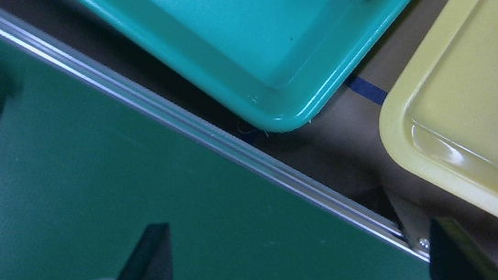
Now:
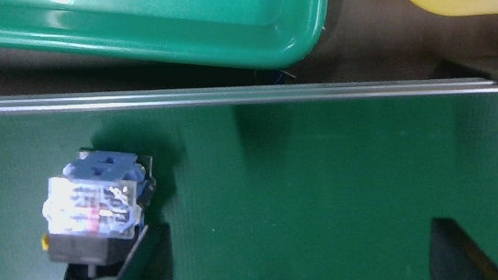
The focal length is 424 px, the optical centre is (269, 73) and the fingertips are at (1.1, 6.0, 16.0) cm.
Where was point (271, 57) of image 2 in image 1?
[259, 119]
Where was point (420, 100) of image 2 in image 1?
[333, 218]
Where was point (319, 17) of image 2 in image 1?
[311, 113]
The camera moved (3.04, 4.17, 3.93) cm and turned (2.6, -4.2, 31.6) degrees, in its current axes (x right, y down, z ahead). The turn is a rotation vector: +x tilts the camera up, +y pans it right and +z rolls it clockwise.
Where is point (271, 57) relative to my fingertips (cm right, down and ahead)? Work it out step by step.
In image 1: (259, 119)
Lens distortion: small
Without the rotation = (259, 119) rotated by (-2.6, 4.2, -31.6) degrees = (320, 128)
Parallax in y = 128 - 57 = 71 px
Pixels from centre = 128 - 73 = 55 px
Depth = (focal length * move down - pixels from centre * move ahead) / parallax = (424 * 4.17 - 55 * 3.93) / 71 = (1768.08 - 216.15) / 71 = 1551.93 / 71 = 21.9 cm
Right of the camera = (x - centre x) * depth / focal length = (271 - 269) * 21.9 / 424 = 0.1 cm
Down from the camera = (y - centre y) * depth / focal length = (57 - 73) * 21.9 / 424 = -0.8 cm
From the fingertips = (right, down, depth) - fingertips = (0.1, -0.8, 21.9) - (1.1, 6.0, 16.0) = (-1.0, -6.8, 5.9) cm
Would the fingertips close on that exact spot? no
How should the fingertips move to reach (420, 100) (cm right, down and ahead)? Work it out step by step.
In image 1: (333, 218)
Lens distortion: small
Without the rotation = (333, 218) rotated by (-2.6, 4.2, -31.6) degrees = (439, 176)
Parallax in y = 176 - 100 = 76 px
Pixels from centre = 176 - 73 = 103 px
Depth = (focal length * move down - pixels from centre * move ahead) / parallax = (424 * 4.17 - 103 * 3.93) / 76 = (1768.08 - 404.79) / 76 = 1363.29 / 76 = 17.9 cm
Right of the camera = (x - centre x) * depth / focal length = (420 - 269) * 17.9 / 424 = 6.4 cm
Down from the camera = (y - centre y) * depth / focal length = (100 - 73) * 17.9 / 424 = 1.1 cm
From the fingertips = (right, down, depth) - fingertips = (6.4, 1.1, 17.9) - (1.1, 6.0, 16.0) = (5.3, -4.9, 1.9) cm
Would the fingertips close on that exact spot? no
